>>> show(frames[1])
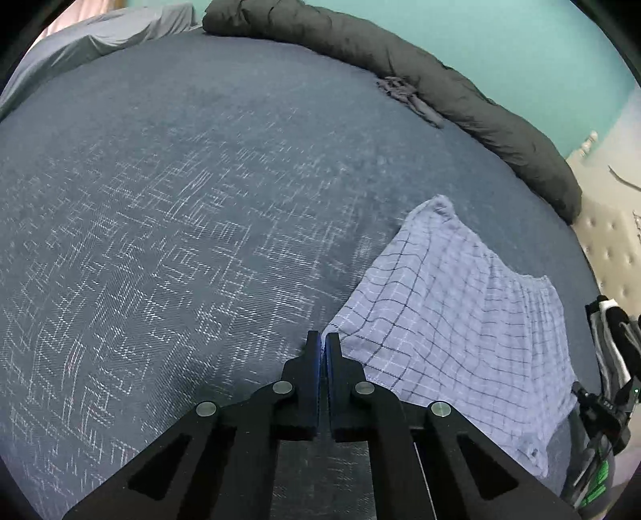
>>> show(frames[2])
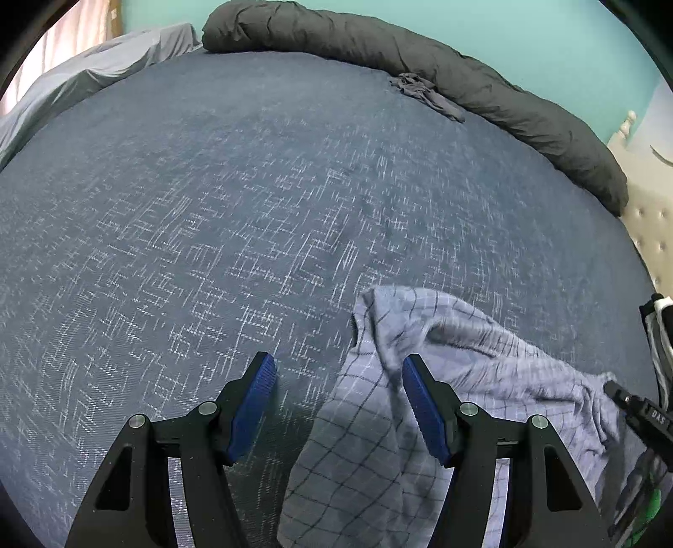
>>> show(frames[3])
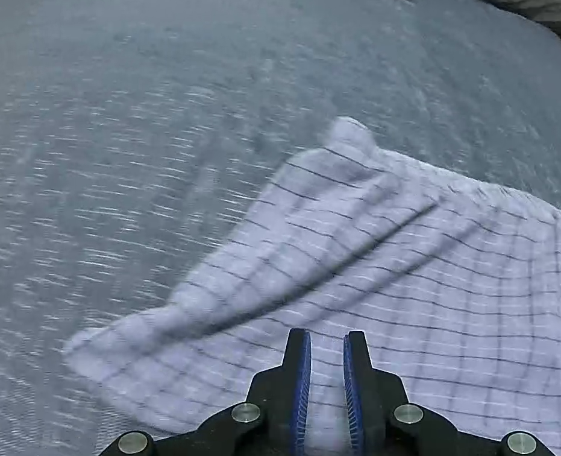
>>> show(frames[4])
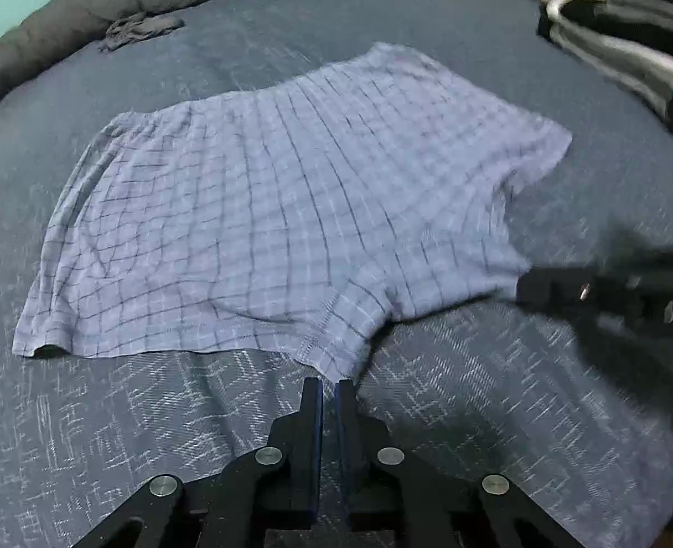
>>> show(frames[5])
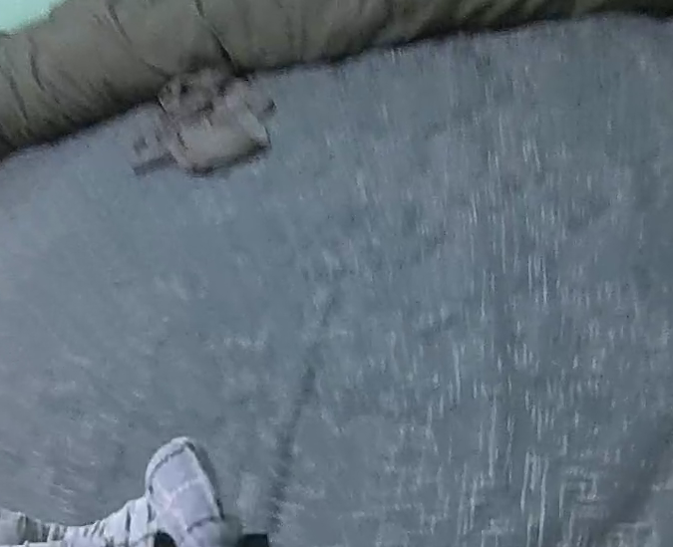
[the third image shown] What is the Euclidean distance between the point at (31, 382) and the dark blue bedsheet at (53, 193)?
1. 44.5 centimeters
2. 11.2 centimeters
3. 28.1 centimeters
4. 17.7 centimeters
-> 2.
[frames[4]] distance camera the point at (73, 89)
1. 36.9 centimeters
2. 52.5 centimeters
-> 1.
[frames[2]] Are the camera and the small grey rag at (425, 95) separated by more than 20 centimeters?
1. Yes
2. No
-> 1.
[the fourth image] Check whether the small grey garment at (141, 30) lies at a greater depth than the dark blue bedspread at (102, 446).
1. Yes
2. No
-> 1.
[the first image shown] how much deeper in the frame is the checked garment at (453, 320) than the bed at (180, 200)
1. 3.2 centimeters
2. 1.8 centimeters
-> 1.
